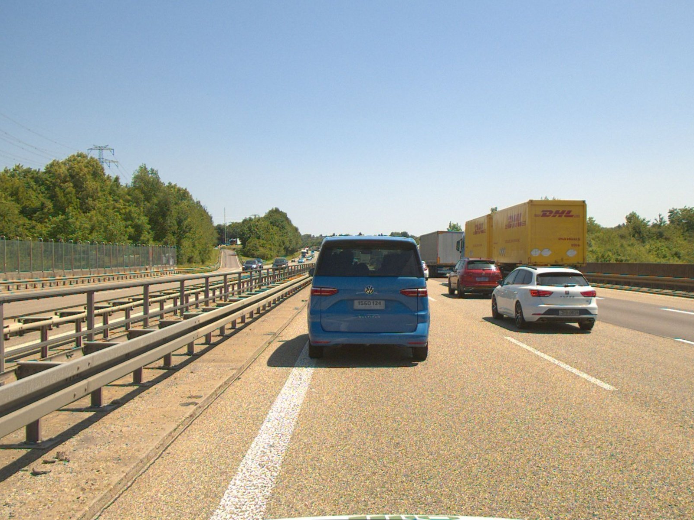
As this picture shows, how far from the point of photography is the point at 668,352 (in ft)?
39.6

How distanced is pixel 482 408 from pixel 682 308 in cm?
1804

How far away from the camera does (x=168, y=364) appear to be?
9494 mm

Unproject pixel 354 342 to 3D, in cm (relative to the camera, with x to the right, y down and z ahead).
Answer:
(11, 114, 1022)

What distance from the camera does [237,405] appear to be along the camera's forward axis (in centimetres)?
746

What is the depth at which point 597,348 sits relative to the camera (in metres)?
12.5

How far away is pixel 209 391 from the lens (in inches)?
308

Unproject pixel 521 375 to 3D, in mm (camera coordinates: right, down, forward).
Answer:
(2366, 1493, 9435)

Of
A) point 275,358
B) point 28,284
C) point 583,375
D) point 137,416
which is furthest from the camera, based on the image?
point 28,284

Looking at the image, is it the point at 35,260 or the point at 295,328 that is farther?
the point at 35,260

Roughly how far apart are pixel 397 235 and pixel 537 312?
20.1 ft

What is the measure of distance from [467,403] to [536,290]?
28.6 feet

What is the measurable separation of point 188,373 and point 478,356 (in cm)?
471

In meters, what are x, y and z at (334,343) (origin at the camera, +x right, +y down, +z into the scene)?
(-0.19, 1.16, 10.25)

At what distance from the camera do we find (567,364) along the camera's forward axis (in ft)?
34.6

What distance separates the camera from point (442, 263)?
60719 mm

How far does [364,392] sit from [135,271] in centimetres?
7492

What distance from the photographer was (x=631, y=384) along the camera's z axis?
347 inches

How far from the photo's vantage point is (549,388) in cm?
848

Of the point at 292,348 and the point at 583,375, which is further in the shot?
the point at 292,348

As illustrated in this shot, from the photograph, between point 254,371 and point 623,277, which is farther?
point 623,277

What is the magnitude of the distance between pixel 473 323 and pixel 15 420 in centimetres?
1365

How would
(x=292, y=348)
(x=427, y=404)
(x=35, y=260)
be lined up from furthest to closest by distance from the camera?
(x=35, y=260)
(x=292, y=348)
(x=427, y=404)
